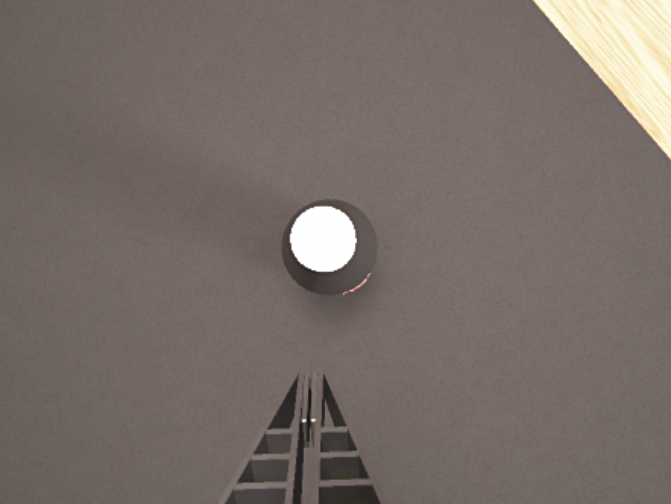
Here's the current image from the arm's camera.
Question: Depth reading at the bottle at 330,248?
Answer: 0.238m

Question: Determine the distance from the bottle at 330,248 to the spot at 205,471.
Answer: 0.242m

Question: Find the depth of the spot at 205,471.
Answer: 0.388m

